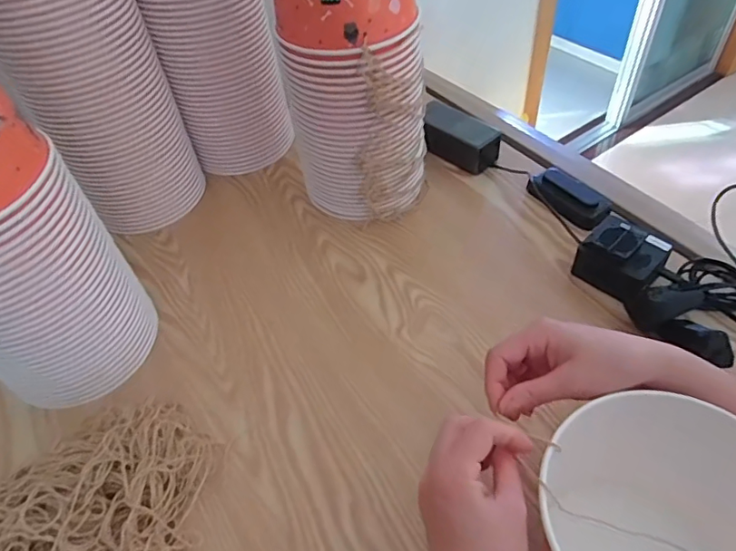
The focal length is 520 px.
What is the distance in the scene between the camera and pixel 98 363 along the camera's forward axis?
52.9 cm

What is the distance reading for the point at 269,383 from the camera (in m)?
0.54

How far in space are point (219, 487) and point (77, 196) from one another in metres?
0.29

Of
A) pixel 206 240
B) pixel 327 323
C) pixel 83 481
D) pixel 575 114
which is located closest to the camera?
pixel 83 481

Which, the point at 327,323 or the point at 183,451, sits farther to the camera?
the point at 327,323

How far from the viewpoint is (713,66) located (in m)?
2.14

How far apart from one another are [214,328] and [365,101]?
0.30 m

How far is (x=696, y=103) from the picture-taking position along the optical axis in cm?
221.8

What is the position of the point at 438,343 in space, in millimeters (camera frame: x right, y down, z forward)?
(76, 73, 563)

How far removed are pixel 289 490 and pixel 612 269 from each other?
397 mm

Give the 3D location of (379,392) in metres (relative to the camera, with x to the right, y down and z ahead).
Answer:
(0.012, 0.118, 0.526)

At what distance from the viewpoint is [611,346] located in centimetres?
37.7

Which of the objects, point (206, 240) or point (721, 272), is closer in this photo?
point (721, 272)

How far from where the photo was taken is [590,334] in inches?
15.07

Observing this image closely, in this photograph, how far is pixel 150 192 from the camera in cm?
67.6

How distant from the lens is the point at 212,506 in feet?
1.51

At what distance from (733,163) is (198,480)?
2.15 meters

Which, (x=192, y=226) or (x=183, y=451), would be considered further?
(x=192, y=226)

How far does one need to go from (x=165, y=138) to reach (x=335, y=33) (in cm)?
27.3

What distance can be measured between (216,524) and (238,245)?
1.139 feet

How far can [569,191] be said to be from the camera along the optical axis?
662 mm

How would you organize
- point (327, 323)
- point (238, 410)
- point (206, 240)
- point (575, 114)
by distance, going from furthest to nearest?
point (575, 114)
point (206, 240)
point (327, 323)
point (238, 410)

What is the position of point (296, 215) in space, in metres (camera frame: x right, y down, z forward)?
(-0.097, -0.082, 0.710)
